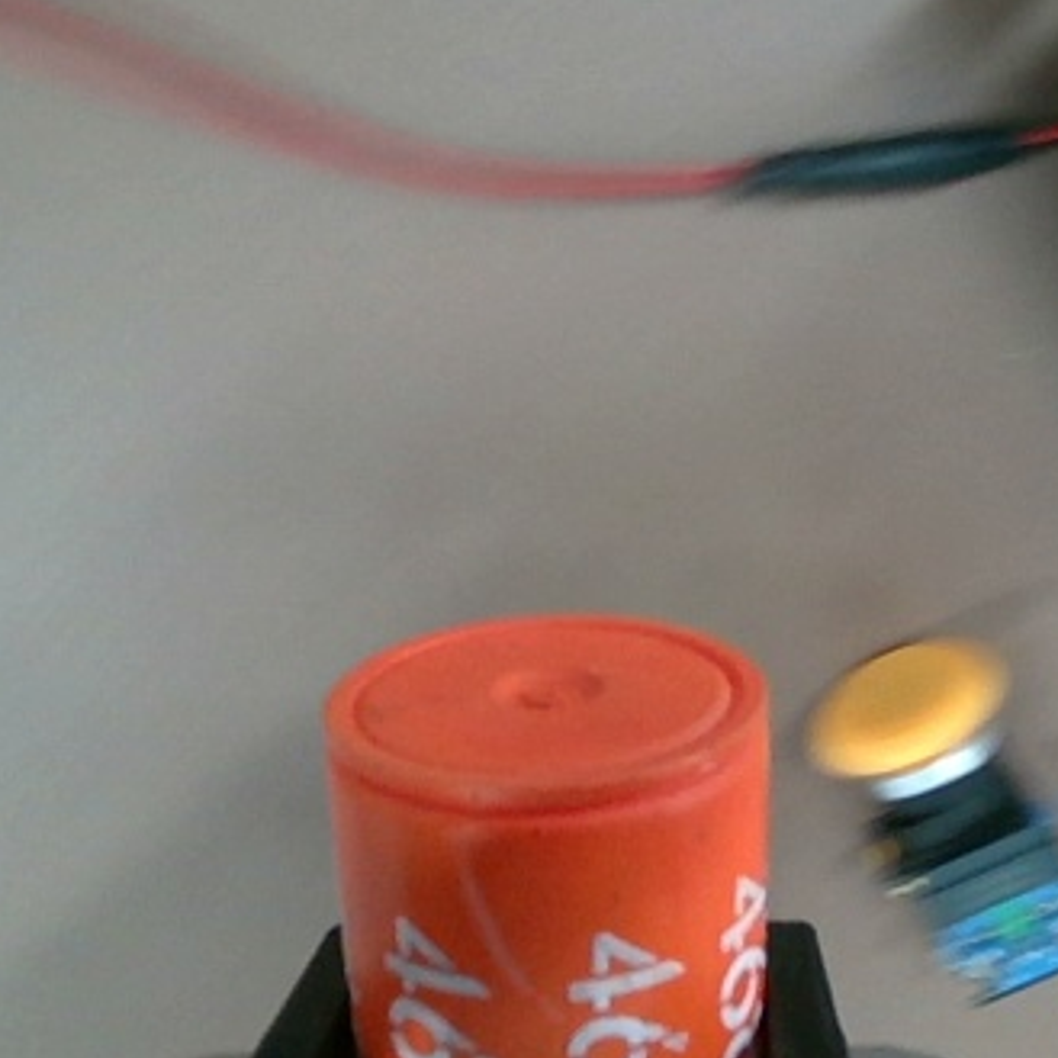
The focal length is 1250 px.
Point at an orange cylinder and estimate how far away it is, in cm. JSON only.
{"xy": [551, 779], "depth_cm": 11.0}
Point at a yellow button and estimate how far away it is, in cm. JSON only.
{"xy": [908, 705], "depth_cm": 26.3}
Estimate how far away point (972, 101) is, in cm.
24.7
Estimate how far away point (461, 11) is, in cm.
24.0
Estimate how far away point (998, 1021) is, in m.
0.319
